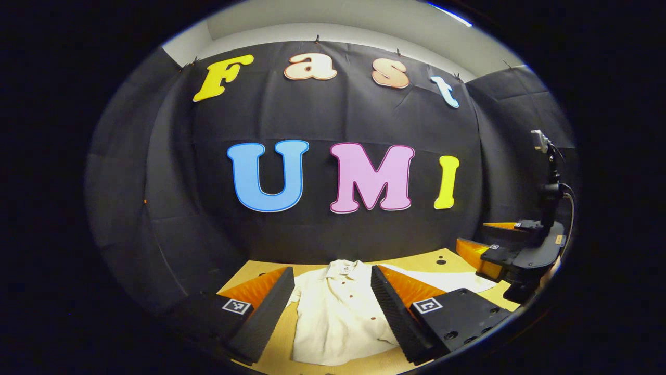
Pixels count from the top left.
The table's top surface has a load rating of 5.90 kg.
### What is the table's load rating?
The table's load rating is 5.90 kg.

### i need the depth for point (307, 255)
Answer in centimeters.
71.5

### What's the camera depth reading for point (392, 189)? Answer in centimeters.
65.5

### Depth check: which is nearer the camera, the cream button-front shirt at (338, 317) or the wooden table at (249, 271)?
cream button-front shirt

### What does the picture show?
A fisheye view of a gripper over a table with a cream shirt on it, in front of a black backdrop with colourful letters.

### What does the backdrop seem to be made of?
It seems to be made of fabric.

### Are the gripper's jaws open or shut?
Open

